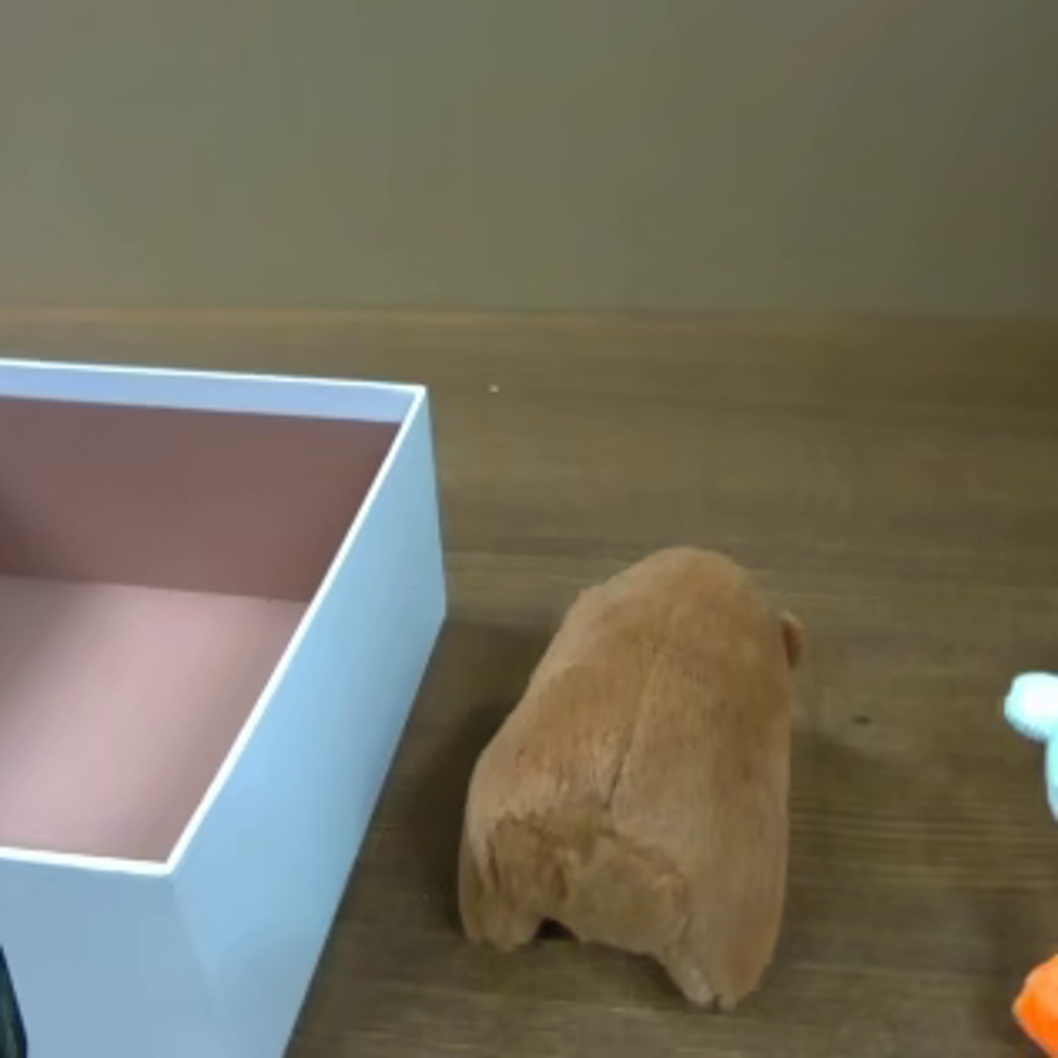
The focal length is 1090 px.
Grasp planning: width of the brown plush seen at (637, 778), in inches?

I'd estimate 3.0 inches.

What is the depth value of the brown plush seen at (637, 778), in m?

It's 0.242 meters away.

